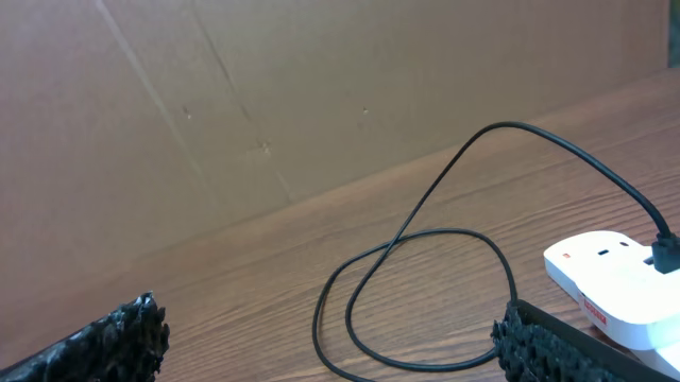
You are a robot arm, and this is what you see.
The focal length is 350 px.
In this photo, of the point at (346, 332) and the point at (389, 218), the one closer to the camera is the point at (346, 332).
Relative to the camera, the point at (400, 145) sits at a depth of 61.4cm.
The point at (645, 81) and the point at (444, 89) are 30.7cm apart.
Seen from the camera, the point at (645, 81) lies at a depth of 53.6cm.
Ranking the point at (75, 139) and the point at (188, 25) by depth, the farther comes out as the point at (75, 139).
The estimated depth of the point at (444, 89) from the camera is 57.1cm.
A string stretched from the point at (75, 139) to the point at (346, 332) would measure 62.6cm.
